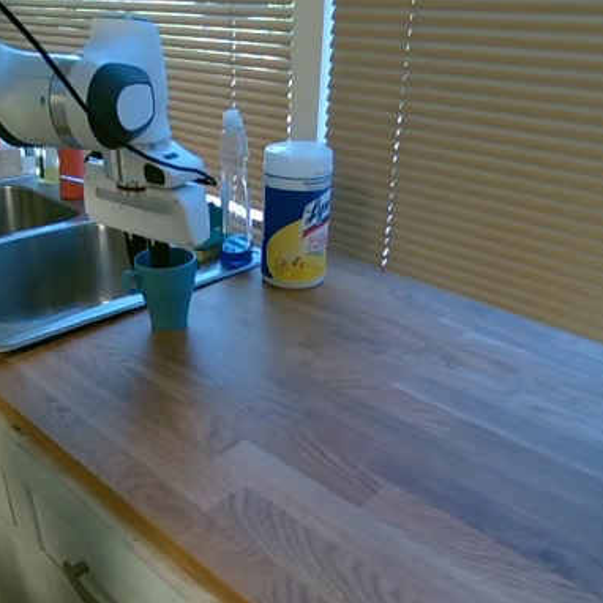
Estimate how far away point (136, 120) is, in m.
0.663
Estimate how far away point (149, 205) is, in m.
0.786
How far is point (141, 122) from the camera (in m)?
0.671
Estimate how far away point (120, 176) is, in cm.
75.3
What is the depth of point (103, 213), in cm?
84.4
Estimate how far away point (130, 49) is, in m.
0.662
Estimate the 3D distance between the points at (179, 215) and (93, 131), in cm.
15.1
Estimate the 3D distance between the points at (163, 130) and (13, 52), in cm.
17.6
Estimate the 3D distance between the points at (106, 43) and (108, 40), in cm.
0.6
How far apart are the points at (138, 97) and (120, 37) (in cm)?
6.7
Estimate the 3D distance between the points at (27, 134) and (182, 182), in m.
0.175
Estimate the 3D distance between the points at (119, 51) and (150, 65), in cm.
5.0
